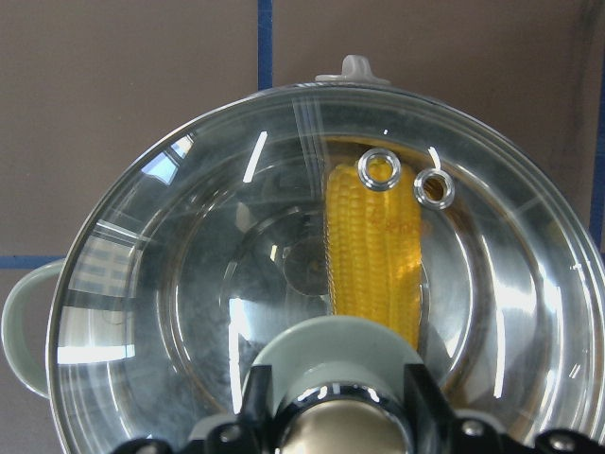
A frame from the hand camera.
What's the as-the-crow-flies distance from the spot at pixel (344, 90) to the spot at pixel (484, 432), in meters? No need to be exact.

0.14 m.

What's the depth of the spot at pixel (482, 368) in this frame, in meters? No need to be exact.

0.24 m.

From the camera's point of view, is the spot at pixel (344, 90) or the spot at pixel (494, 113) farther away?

The spot at pixel (494, 113).

